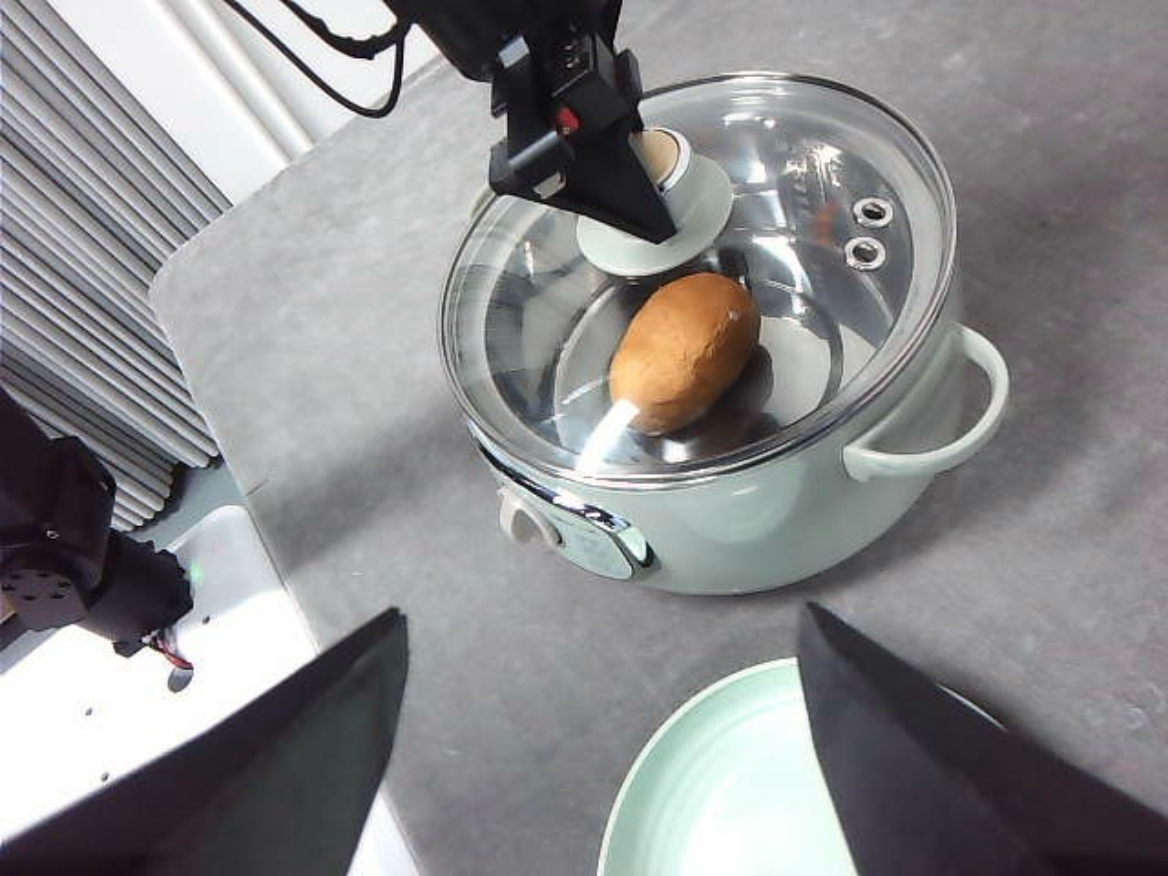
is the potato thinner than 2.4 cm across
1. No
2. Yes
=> 1
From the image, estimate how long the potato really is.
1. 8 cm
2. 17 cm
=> 1
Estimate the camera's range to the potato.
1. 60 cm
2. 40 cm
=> 2
